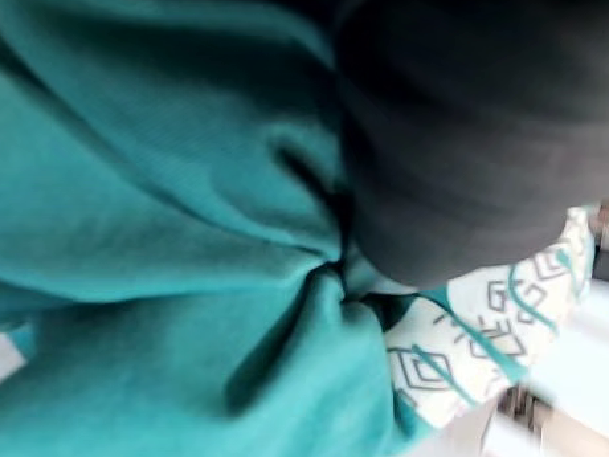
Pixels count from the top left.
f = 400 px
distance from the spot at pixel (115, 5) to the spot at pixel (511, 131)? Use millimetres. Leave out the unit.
78
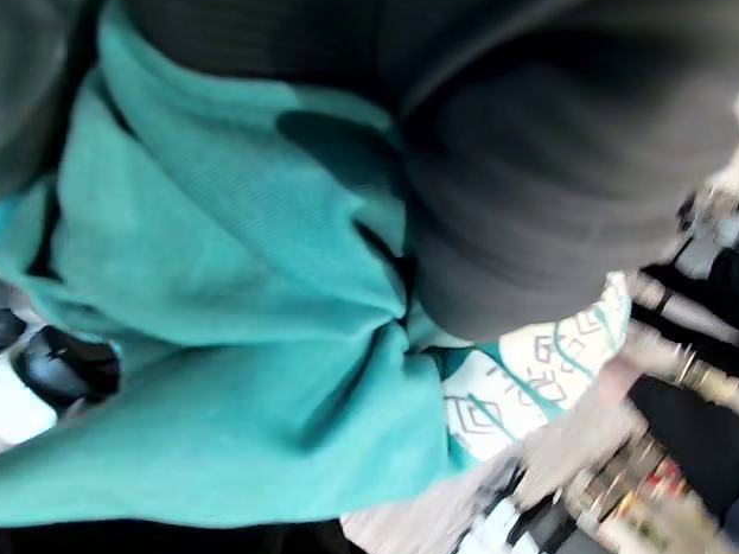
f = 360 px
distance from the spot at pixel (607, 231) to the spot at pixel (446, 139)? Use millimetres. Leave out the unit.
42
